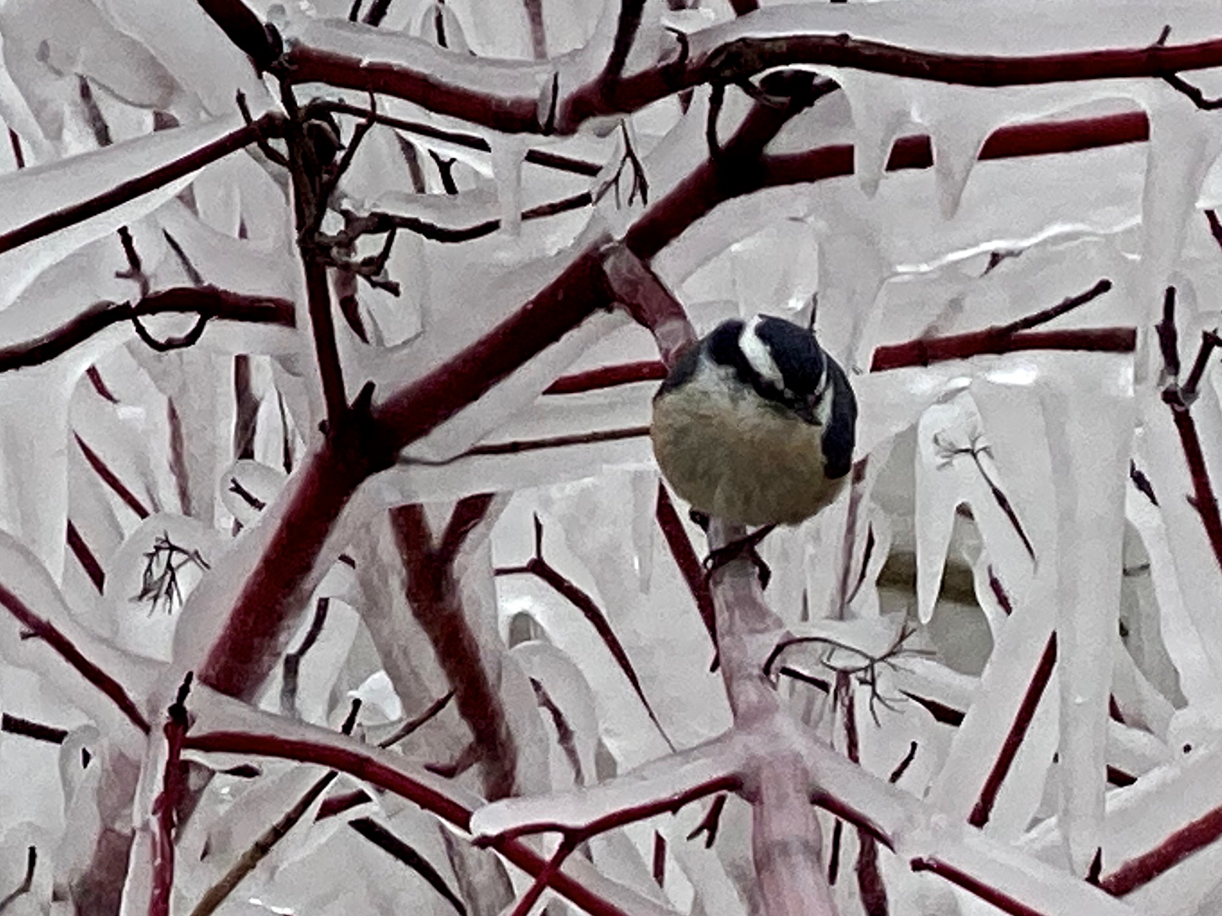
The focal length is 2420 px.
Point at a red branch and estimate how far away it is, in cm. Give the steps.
Pixel: (439, 405)
Edge pixels: (203, 665), (790, 106)
Span in the image = sqrt((790 - 203)^2 + (665 - 106)^2) = 811 px
Real span ≈ 23.9 cm
Distance from the camera = focal length * real span / span in the image = 2420 * 23.9 / 811 = 71.3 cm
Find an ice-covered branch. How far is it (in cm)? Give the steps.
Pixel: (457, 633)
Edge pixels: (418, 506), (503, 796)
Span in the image = sqrt((503 - 418)^2 + (796 - 506)^2) = 302 px
Real span ≈ 10.3 cm
Distance from the camera = focal length * real span / span in the image = 2420 * 10.3 / 302 = 82.5 cm
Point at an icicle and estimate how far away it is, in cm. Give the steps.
Pixel: (1089, 580)
Edge pixels: (1081, 873), (1093, 360)
Span in the image = sqrt((1093 - 1081)^2 + (873 - 360)^2) = 513 px
Real span ≈ 15.5 cm
Distance from the camera = focal length * real span / span in the image = 2420 * 15.5 / 513 = 73.1 cm
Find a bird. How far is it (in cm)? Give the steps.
Pixel: (755, 422)
Edge pixels: (745, 320), (766, 524)
Span in the image = sqrt((766 - 745)^2 + (524 - 320)^2) = 205 px
Real span ≈ 5.3 cm
Distance from the camera = focal length * real span / span in the image = 2420 * 5.3 / 205 = 62.6 cm
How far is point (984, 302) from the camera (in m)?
0.777
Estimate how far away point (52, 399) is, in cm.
75.1
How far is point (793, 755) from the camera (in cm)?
56.7
